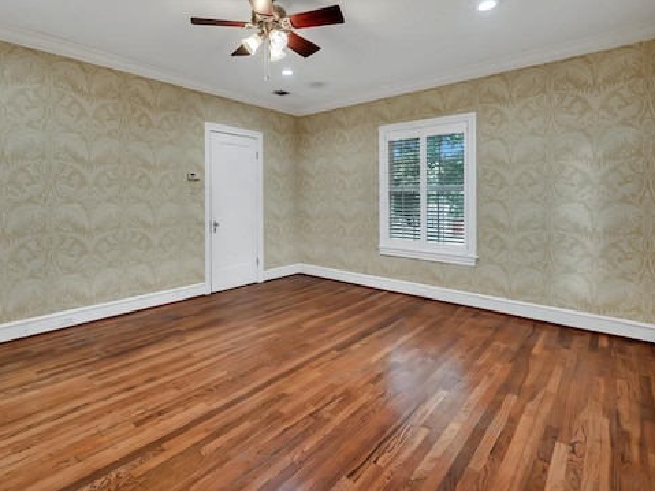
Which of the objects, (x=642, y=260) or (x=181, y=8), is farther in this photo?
(x=642, y=260)

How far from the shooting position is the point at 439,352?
10.4 ft

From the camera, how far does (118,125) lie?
3.79 m

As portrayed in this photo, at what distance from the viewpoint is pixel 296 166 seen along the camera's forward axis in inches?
240

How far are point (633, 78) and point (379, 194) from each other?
2.70 m

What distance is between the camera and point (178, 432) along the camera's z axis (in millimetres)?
1951

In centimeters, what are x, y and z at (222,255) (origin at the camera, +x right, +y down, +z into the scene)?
(-145, 13, 500)

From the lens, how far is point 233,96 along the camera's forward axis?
495cm

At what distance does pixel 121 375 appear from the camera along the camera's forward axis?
2.56m

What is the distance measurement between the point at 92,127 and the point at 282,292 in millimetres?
2925

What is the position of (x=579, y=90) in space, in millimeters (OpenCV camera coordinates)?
(2328, -1446, 3747)

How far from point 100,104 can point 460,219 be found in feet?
13.5

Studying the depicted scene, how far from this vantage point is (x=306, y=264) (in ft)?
20.3

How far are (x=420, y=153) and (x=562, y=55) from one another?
1.63 m

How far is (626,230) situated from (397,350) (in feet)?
7.66

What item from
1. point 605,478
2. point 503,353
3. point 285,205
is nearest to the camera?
point 605,478

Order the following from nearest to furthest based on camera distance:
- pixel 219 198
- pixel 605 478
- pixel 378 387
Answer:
pixel 605 478, pixel 378 387, pixel 219 198

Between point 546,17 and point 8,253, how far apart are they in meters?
4.93

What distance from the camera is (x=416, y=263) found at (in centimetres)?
496

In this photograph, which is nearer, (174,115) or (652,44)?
(652,44)

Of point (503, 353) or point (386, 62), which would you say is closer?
point (503, 353)

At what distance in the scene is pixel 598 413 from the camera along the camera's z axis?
7.67 ft

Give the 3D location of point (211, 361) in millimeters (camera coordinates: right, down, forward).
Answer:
(-908, 900, 2841)
